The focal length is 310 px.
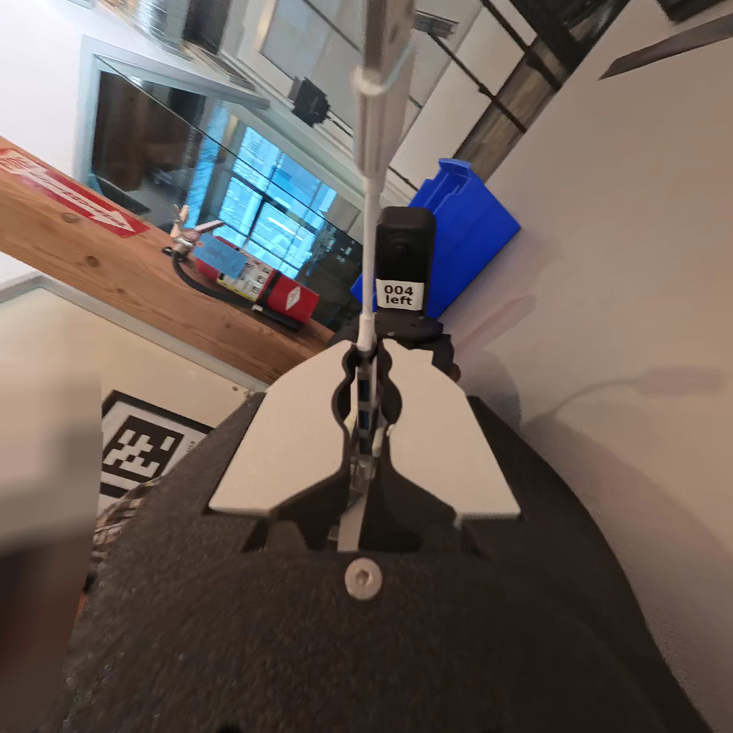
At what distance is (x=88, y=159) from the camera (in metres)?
1.83

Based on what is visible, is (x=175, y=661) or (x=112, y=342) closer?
(x=175, y=661)

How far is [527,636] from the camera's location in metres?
0.04

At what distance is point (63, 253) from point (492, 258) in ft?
2.98

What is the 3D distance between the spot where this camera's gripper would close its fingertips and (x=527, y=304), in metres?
0.23

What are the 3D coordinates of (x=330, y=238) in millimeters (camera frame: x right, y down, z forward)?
(-408, -1445, 3480)

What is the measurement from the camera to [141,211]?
2.79m

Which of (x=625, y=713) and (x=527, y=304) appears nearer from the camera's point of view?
(x=625, y=713)

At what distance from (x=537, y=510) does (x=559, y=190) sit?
0.41m

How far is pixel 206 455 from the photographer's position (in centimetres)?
7.4

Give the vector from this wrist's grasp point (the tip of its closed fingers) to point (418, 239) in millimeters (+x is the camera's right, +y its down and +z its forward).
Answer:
(36, -79, 71)

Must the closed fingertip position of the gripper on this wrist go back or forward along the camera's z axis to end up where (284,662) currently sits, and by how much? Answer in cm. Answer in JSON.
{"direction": "back", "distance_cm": 10.3}

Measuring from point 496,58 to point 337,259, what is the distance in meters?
3.18

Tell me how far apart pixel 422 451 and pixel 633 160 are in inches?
14.29

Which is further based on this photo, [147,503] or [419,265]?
[419,265]

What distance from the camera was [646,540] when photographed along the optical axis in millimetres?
145

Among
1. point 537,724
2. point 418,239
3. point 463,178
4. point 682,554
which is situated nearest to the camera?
point 537,724

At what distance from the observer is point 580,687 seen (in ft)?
0.13

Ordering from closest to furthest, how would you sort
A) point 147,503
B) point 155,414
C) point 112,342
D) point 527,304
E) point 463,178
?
point 147,503 < point 527,304 < point 463,178 < point 155,414 < point 112,342

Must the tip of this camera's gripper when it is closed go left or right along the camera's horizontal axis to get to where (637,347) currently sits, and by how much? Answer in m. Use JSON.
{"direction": "right", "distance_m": 0.169}

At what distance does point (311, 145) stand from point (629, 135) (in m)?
4.79

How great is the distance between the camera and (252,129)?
12.554 ft

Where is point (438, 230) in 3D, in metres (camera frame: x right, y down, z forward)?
(0.089, -0.167, 0.379)

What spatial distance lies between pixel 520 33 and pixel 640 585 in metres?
5.49

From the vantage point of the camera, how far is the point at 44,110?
1.63 m

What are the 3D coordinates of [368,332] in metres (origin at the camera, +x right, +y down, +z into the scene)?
(0.001, -0.014, 0.127)

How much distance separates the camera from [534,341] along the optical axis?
0.883 ft
